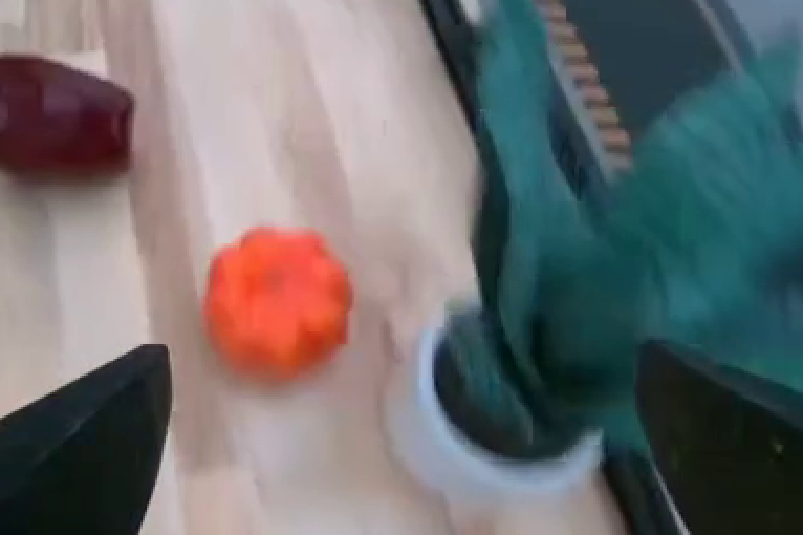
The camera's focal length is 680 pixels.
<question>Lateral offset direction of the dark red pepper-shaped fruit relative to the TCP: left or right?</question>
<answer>left</answer>
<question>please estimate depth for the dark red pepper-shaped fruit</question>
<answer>approx. 13.9 inches</answer>
